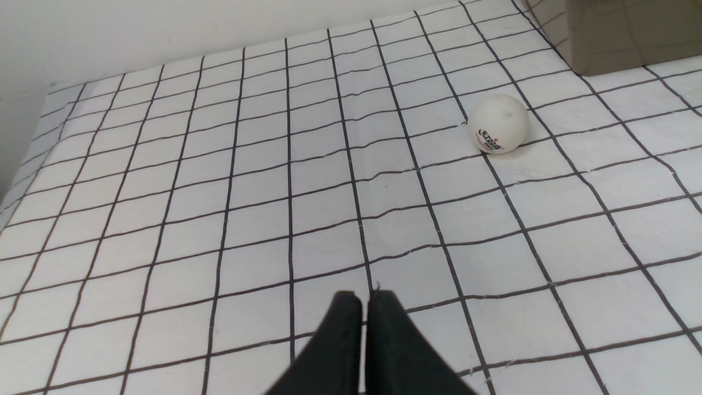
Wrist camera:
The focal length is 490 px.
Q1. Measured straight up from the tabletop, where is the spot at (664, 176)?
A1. 0.0cm

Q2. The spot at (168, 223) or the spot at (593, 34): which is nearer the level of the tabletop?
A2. The spot at (168, 223)

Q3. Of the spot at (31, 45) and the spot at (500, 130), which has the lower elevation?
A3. The spot at (500, 130)

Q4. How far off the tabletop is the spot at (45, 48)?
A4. 4.4cm

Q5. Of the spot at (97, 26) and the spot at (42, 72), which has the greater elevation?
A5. The spot at (97, 26)

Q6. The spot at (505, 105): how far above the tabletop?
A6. 3.6cm

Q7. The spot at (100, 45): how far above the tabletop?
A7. 3.4cm

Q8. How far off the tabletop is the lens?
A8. 22.5cm

